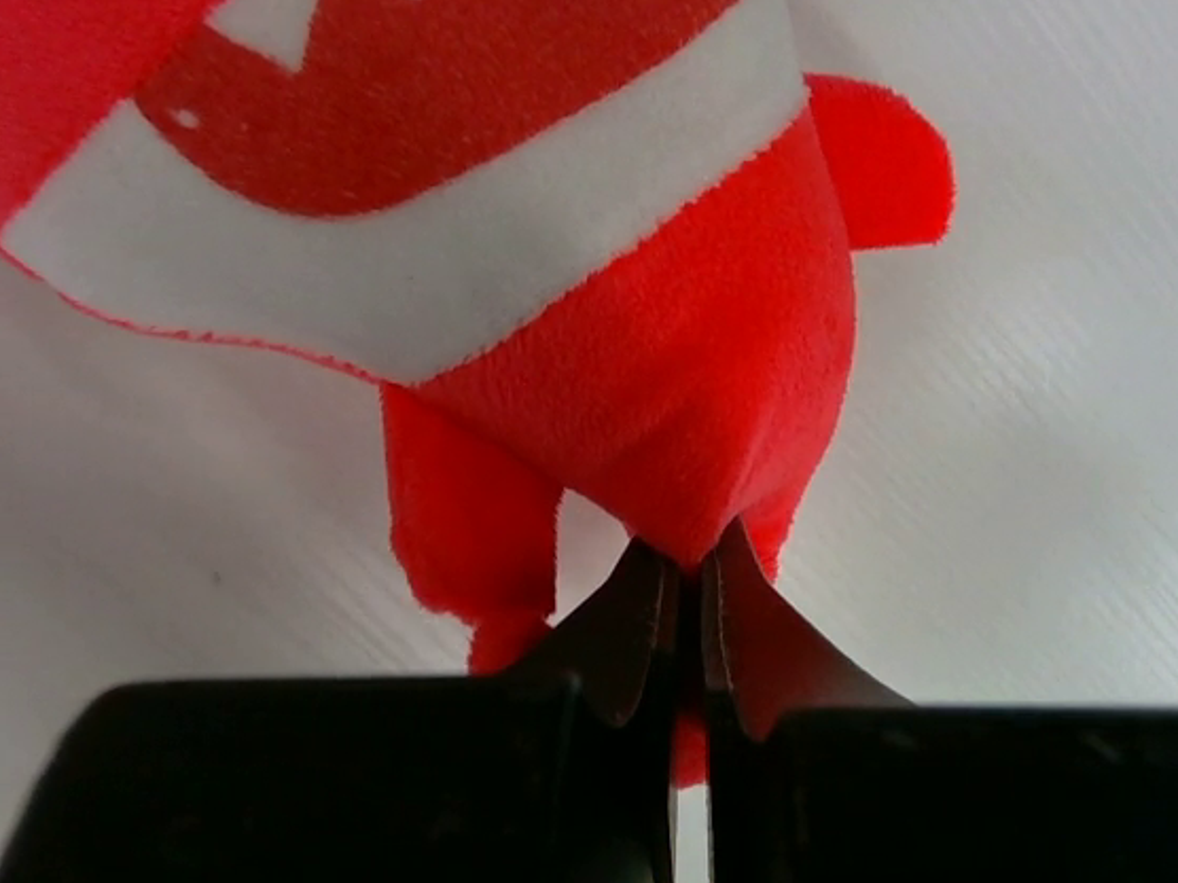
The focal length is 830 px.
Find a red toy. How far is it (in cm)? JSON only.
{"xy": [518, 172], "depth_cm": 9.7}
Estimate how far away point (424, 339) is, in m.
0.10
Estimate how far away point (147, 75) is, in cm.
8.5
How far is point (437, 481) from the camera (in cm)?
11.6
